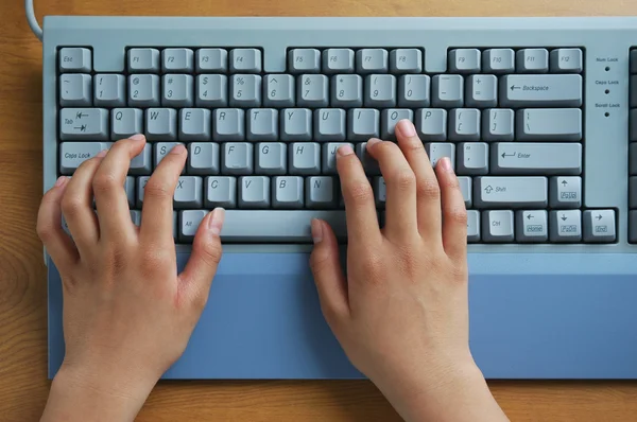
Question: How far is the computer keyboard key at 536,158 away from the space bar at 277,225? Tell me briefly.
Answer: I'd say 6.0 inches.

Question: How far is the spot at 372,162 from where the picture was taken? Tell me briefly.
Answer: Its depth is about 18.7 inches.

Question: What distance is the computer keyboard key at 536,158 from the camera at? Tell me briefly.
Answer: Close to 18.6 inches.

Question: the depth at the space bar at 277,225? Tell me briefly.
Answer: The camera is 18.7 inches from the space bar at 277,225.

